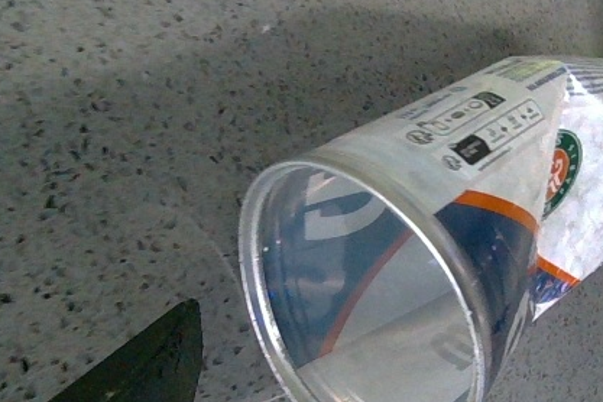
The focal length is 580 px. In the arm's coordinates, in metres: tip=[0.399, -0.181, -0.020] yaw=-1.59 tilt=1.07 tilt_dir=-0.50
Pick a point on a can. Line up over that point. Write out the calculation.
Can: pixel (401, 207)
Spot straight below the gripper: (231, 358)
Error right in the image ≈ -0.003 m
Error up in the image ≈ 0.023 m
Image right, in the arm's axes = (cos(yaw), sin(yaw)) = (cos(-1.59), sin(-1.59)) = (-0.019, -1.000)
Image up, in the arm's axes = (-sin(yaw), cos(yaw)) = (1.000, -0.019)
Move = error right × image right + error up × image up = -0.003 × (-0.019, -1.000) + 0.023 × (1.000, -0.019) = (0.023, 0.003) m
Target = tip + move = (0.399, -0.181) + (0.023, 0.003) = (0.422, -0.178) m
Distance to move = √(0.023² + 0.003²) = 0.023 m
Lined up already (within 0.02 m)? 0.023 ≥ 0.02, so no
